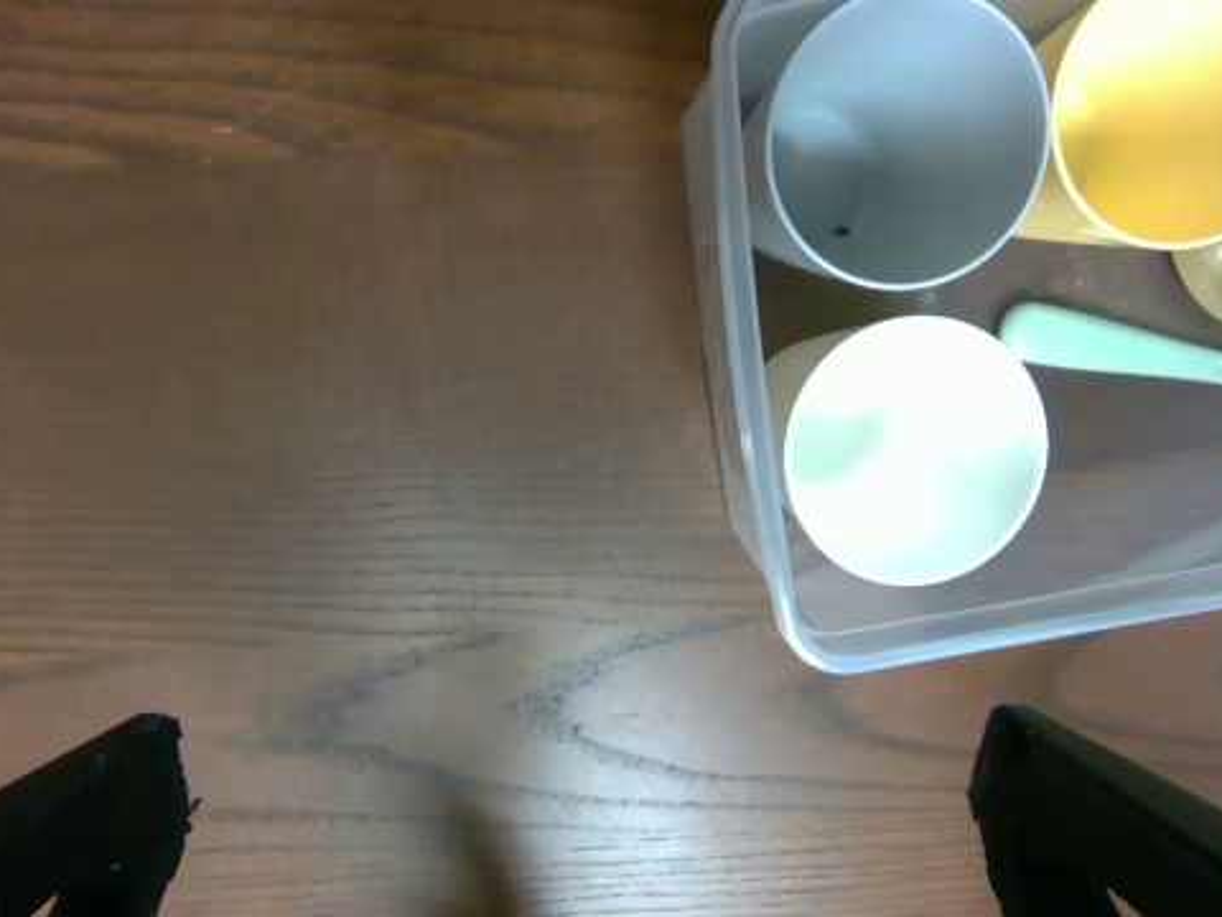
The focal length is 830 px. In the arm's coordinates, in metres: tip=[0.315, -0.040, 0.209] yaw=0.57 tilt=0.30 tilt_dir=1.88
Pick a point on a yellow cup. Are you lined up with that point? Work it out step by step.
Yellow cup: at (1195, 80)
Going straight down, the gripper lands at: (515, 451)
Error right in the picture ≈ 0.192 m
Error up in the picture ≈ 0.120 m
Picture right, in the arm's axes = (cos(yaw), sin(yaw)) = (cos(0.57), sin(0.57)) = (0.842, 0.540)
Picture up, in the arm's axes = (-sin(yaw), cos(yaw)) = (-0.540, 0.842)
Move = error right × picture right + error up × picture up = 0.192 × (0.842, 0.540) + 0.120 × (-0.540, 0.842) = (0.097, 0.205) m
New position = tip + move = (0.315, -0.040) + (0.097, 0.205) = (0.412, 0.165) m
Length of the move = √(0.097² + 0.205²) = 0.227 m
Lined up (within 0.02 m)? 0.227 ≥ 0.02, so no
